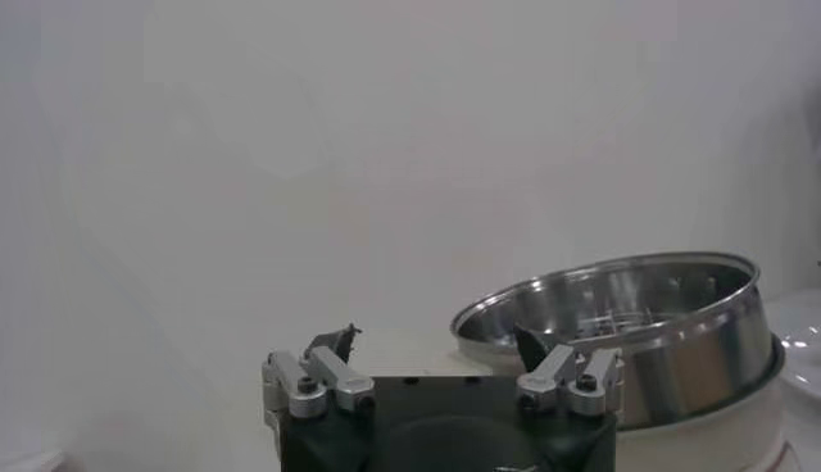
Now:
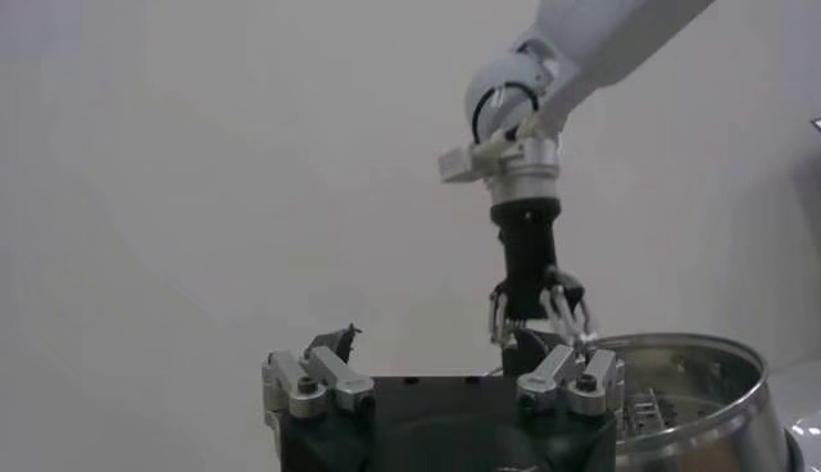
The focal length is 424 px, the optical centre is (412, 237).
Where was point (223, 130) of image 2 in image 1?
[223, 62]
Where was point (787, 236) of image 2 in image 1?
[796, 167]
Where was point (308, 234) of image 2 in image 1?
[313, 168]
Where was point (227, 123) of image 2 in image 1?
[226, 55]
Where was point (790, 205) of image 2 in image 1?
[803, 135]
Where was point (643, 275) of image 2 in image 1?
[647, 207]
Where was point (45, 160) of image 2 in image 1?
[47, 96]
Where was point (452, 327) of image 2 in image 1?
[456, 259]
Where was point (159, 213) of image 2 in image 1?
[165, 149]
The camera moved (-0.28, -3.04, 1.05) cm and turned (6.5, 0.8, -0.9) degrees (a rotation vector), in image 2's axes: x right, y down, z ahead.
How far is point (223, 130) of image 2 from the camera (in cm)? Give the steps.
In image 1: (223, 62)
Lens distortion: small
Corrected for the turn = (223, 62) rotated by (-6.5, -0.8, 0.9) degrees = (226, 112)
Shift in y = 112 - 130 = -18 px
Pixels from centre = 112 - 237 = -125 px
Depth = (focal length · move down - pixels from centre · move ahead) / shift = (424 · (-3.04) - (-125) · 1.05) / (-18) = (-1288.96 - (-131.25)) / (-18) = -1157.71 / (-18) = 64.3 cm
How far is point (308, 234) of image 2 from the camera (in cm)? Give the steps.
In image 1: (313, 168)
Lens distortion: small
Corrected for the turn = (313, 168) rotated by (-6.5, -0.8, 0.9) degrees = (309, 215)
Shift in y = 215 - 234 = -19 px
Pixels from centre = 215 - 237 = -22 px
Depth = (focal length · move down - pixels from centre · move ahead) / shift = (424 · (-3.04) - (-22) · 1.05) / (-19) = (-1288.96 - (-23.1)) / (-19) = -1265.86 / (-19) = 66.6 cm
